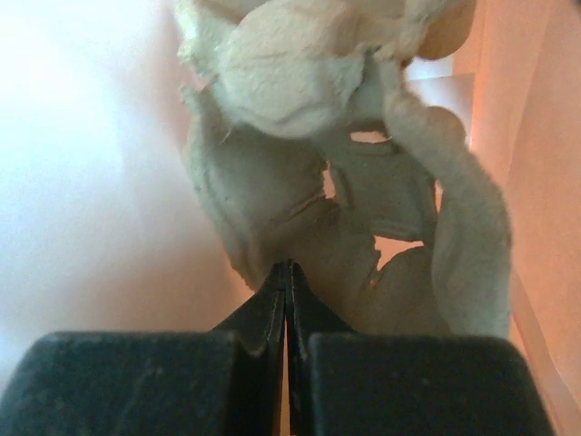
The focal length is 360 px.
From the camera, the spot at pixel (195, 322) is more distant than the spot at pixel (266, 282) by 135 millimeters.
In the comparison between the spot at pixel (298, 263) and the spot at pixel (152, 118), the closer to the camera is the spot at pixel (298, 263).
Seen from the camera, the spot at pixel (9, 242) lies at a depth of 237 millimeters.
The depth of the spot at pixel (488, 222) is 99 millimeters.
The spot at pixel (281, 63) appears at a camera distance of 94 millimeters.
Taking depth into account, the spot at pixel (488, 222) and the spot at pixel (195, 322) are 206 millimeters apart.
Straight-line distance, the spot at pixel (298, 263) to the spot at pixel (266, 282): 36 millimeters.
